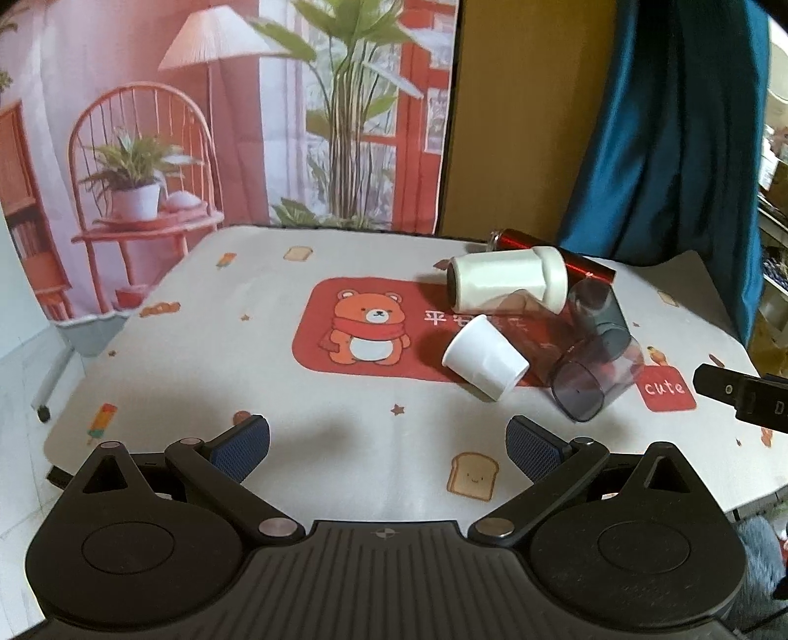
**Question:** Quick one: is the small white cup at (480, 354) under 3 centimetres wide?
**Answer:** nope

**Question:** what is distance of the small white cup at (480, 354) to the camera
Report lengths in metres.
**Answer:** 0.325 metres.

